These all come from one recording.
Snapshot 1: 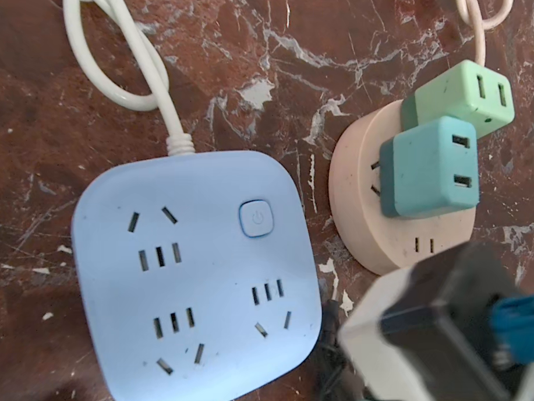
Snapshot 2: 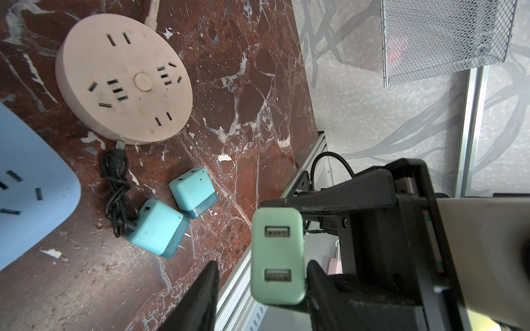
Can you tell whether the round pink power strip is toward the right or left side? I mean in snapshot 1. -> Right.
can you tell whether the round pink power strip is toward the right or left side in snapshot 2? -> Left.
